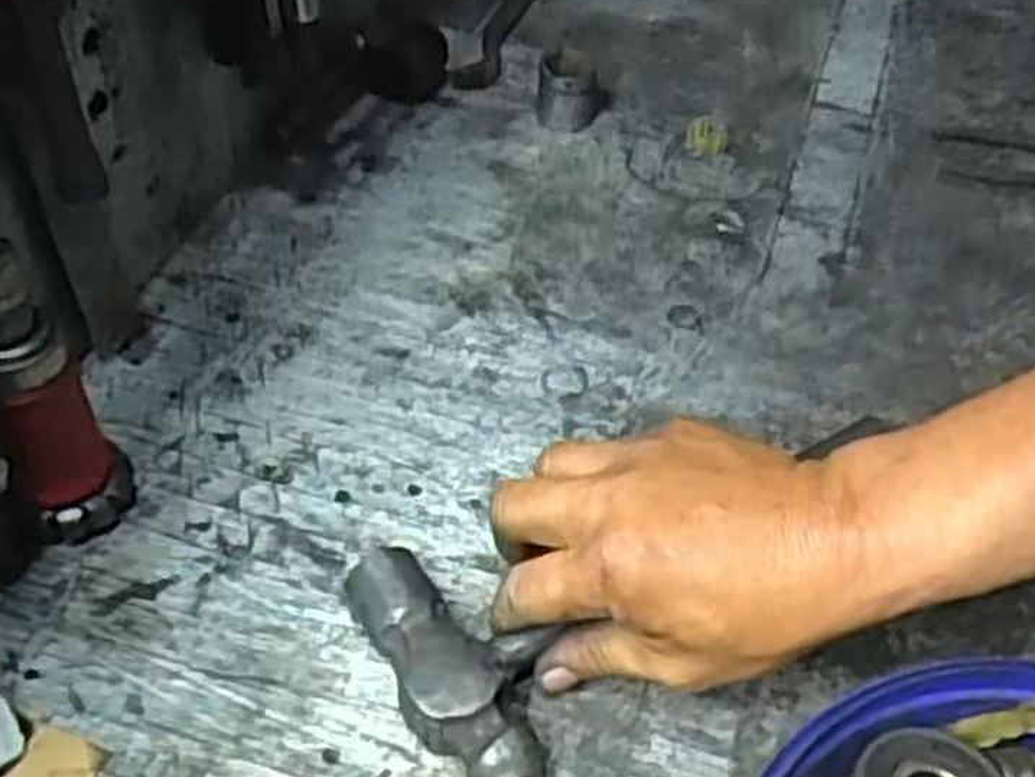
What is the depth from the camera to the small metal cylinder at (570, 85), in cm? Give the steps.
Edge pixels: (567, 47), (567, 134)
Physical size across the line of sight ~ 5.5 cm
Size in pixels = 134 - 47 = 87 px
Focal length ~ 1120 px
Depth = focal length * physical size / size in pixels = 1120 * 5.5 / 87 = 70.8 cm
